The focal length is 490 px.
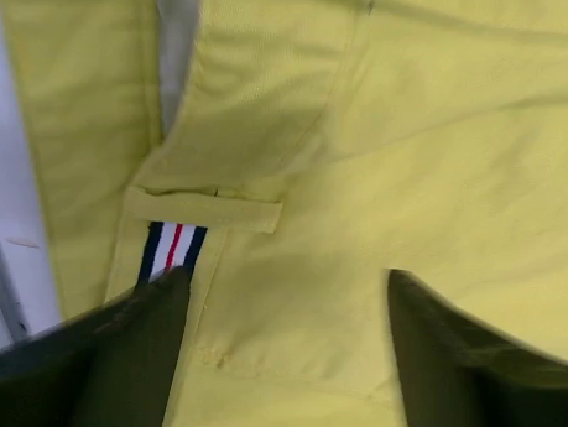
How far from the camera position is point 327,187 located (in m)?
0.173

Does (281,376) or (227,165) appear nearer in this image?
(227,165)

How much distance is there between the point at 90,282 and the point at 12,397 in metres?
0.148

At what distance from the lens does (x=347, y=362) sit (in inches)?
8.72

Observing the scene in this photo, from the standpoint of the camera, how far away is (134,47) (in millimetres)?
146

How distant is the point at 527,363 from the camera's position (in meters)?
0.069

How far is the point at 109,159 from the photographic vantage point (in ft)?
0.535

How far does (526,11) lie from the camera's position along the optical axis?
129mm

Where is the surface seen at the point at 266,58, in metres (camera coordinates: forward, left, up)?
(0.119, 0.004, 0.037)

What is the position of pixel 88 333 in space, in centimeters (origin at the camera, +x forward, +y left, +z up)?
(8.9, 3.6, -2.2)

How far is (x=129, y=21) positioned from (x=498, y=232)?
0.150 meters

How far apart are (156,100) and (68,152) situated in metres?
0.035

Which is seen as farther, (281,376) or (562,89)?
(281,376)

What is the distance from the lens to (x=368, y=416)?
0.247 metres

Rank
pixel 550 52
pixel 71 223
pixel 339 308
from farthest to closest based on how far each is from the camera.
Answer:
pixel 339 308, pixel 71 223, pixel 550 52

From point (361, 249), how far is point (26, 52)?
0.419 feet

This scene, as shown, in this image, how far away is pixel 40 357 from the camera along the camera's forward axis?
7.7 cm

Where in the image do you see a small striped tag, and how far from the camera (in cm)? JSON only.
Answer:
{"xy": [171, 249], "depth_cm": 18.0}
